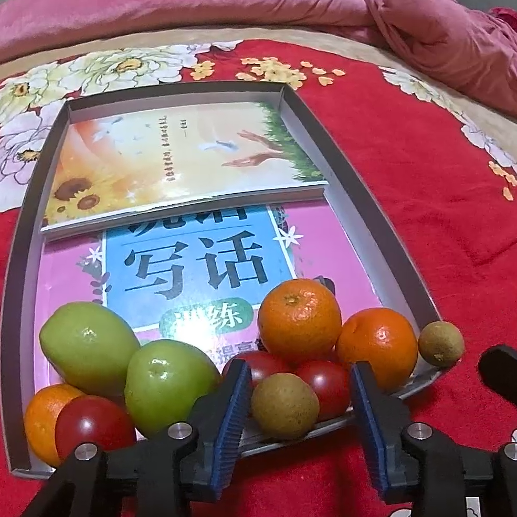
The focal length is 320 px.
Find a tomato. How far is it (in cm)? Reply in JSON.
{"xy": [326, 377], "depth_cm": 13.6}
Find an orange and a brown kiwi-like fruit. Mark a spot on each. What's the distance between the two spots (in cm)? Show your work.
Orange: pixel (299, 318), depth ≈ 14.5 cm
Brown kiwi-like fruit: pixel (285, 406), depth ≈ 11.2 cm
Gap in the image plane ≈ 2.9 cm
Depth gap = 14.5 - 11.2 = 3.3 cm
Straight-line distance = sqrt(gap in the image plane^2 + depth gap^2) = sqrt(2.9^2 + 3.3^2) = 4.4 cm
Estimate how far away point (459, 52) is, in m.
0.44
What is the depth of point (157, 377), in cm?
9.9
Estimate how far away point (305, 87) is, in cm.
32.3
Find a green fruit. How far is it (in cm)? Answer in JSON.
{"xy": [90, 344], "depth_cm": 11.0}
